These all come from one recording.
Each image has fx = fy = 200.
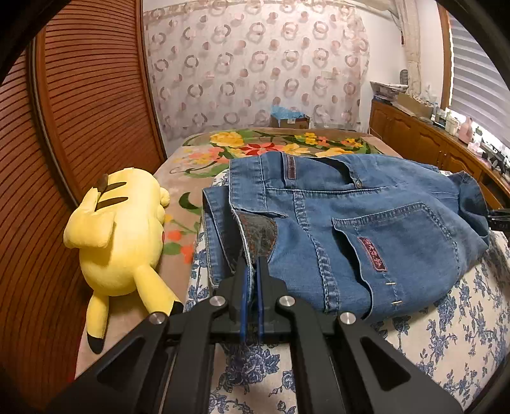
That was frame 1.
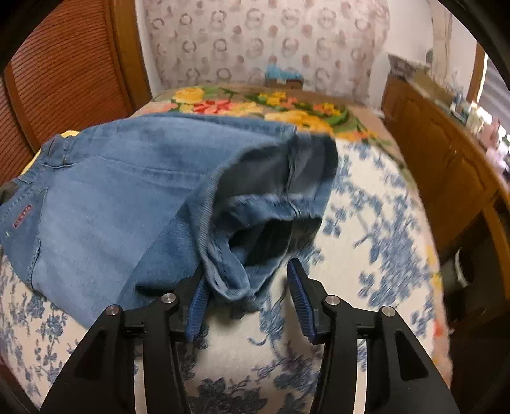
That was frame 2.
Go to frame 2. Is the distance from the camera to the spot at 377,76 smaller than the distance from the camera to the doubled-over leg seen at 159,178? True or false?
False
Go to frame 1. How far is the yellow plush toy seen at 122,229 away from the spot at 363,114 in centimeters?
241.1
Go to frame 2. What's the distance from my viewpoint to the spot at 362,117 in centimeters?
88.6
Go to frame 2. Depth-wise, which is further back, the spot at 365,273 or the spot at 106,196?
spot at 106,196
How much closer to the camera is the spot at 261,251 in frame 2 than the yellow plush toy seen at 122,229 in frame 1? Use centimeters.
23.0
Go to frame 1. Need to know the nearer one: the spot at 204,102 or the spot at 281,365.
spot at 281,365
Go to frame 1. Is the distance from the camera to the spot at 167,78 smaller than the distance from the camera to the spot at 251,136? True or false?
False
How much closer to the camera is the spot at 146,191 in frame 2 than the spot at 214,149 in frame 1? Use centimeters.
89.0
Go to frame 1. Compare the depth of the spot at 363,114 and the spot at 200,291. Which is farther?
spot at 363,114
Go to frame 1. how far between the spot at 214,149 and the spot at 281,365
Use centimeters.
106.7
